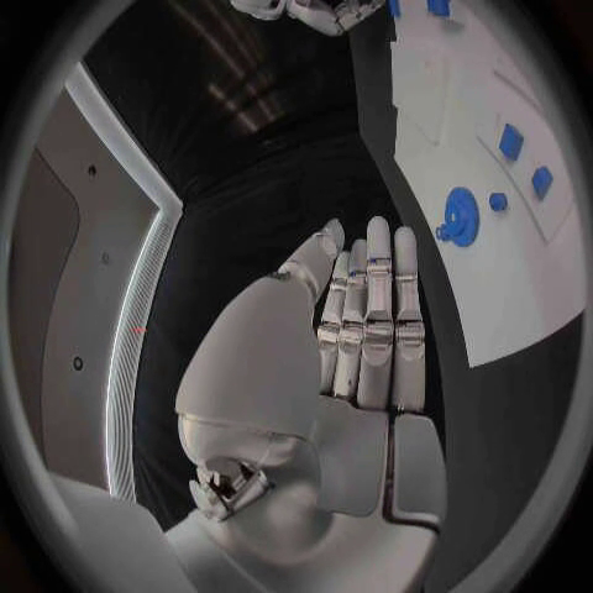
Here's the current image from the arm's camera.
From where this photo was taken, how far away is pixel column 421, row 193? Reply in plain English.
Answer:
The estimated depth of pixel column 421, row 193 from the camera is 9.2 inches.
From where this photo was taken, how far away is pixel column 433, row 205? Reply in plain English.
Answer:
The estimated depth of pixel column 433, row 205 from the camera is 8.1 inches.
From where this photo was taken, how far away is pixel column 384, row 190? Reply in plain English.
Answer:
The estimated depth of pixel column 384, row 190 from the camera is 29.7 inches.
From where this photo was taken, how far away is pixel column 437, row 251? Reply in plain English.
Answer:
The estimated depth of pixel column 437, row 251 from the camera is 8.9 inches.
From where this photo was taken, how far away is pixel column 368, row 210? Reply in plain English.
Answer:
The estimated depth of pixel column 368, row 210 from the camera is 30.0 inches.
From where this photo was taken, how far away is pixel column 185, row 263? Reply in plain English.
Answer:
The estimated depth of pixel column 185, row 263 from the camera is 46.8 inches.
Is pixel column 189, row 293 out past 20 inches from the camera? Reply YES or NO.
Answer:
YES
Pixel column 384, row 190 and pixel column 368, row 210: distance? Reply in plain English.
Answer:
A string stretched from pixel column 384, row 190 to pixel column 368, row 210 would measure 5.7 inches.
